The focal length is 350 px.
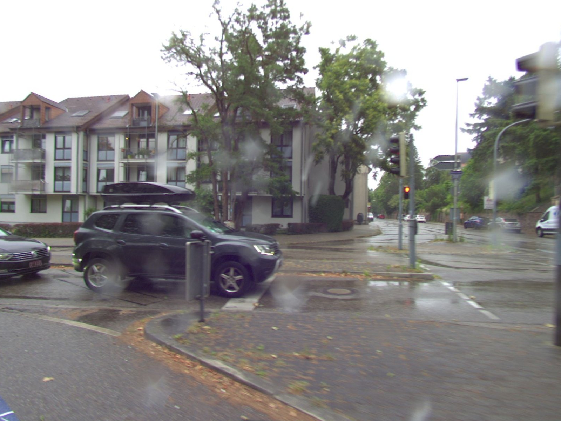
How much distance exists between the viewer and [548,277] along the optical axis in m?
8.65

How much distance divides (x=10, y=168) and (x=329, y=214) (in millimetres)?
29573

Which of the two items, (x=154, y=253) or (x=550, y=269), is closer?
(x=154, y=253)

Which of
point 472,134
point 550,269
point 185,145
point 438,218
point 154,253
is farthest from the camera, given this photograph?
point 438,218

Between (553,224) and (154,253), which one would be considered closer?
(154,253)

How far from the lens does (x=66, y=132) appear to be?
28.8 metres

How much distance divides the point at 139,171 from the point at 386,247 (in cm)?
2278

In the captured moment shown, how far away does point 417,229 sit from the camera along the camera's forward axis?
29.7ft

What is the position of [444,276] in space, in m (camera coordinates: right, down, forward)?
(3.90, 1.53, 8.67)

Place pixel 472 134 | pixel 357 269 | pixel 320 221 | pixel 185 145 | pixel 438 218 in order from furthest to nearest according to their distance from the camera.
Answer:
pixel 438 218, pixel 472 134, pixel 185 145, pixel 320 221, pixel 357 269

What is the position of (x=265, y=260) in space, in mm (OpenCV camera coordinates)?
(-284, 883, 6372)

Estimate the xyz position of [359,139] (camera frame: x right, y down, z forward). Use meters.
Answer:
(6.05, -5.31, 27.35)

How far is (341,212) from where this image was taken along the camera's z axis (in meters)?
27.9

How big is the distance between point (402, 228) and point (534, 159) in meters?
27.3

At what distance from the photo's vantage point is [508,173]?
36976 mm

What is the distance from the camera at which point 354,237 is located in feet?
82.7

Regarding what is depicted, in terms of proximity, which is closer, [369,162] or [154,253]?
[154,253]

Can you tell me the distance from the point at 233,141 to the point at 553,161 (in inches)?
1225

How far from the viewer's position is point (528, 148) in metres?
36.8

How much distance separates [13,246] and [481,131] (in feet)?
173

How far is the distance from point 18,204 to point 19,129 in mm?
6639

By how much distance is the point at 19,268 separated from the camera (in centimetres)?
737

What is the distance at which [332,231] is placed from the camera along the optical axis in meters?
27.3
